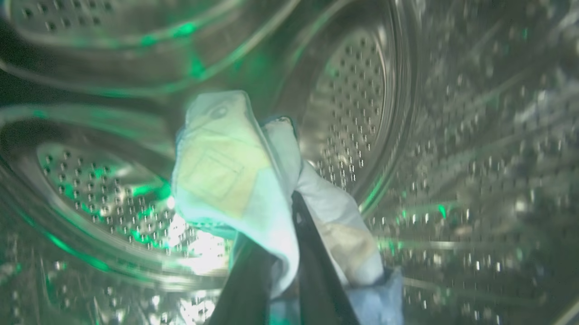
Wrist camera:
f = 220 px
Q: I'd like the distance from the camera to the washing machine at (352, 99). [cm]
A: 31.0 centimeters.
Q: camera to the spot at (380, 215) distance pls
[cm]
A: 33.6 centimeters.
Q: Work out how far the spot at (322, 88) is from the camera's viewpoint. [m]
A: 0.290 meters.
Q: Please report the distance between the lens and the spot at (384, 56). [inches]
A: 11.4 inches.
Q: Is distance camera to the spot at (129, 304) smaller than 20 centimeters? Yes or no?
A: No.
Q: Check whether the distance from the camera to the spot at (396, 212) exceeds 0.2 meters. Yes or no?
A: Yes.
